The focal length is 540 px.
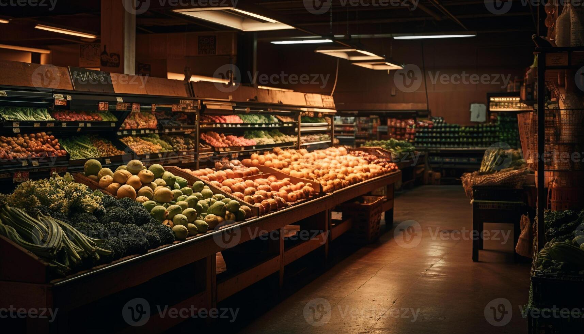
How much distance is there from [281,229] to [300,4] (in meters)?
6.59

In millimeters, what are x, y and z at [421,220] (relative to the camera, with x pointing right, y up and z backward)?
(2235, -924, -9367)

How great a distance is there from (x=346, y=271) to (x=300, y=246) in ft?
2.23

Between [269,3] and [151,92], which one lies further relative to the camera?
[269,3]

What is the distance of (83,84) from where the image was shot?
5.02 metres

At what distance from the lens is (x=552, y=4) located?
5.42m

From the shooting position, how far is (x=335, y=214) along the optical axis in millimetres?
9891

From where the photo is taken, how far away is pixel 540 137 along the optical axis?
161 inches

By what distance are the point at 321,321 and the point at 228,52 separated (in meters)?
6.53

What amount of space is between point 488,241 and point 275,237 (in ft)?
12.8

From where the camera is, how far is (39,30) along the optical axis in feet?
36.7

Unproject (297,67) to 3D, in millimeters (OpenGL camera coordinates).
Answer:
(189, 3251, -17750)

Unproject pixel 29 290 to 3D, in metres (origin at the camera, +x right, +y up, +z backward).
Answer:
(-1.30, -0.61, -2.68)

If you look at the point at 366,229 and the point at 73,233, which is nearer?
the point at 73,233

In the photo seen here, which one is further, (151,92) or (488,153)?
(488,153)

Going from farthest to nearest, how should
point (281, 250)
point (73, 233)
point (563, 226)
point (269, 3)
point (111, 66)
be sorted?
point (269, 3), point (111, 66), point (281, 250), point (563, 226), point (73, 233)

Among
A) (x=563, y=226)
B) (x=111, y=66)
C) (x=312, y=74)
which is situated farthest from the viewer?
(x=312, y=74)

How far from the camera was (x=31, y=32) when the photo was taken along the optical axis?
36.8ft

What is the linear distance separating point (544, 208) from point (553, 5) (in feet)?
6.61

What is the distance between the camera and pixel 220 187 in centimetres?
516

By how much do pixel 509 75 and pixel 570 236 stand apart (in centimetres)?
1274

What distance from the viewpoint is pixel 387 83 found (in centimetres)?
1719

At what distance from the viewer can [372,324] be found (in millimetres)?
4340
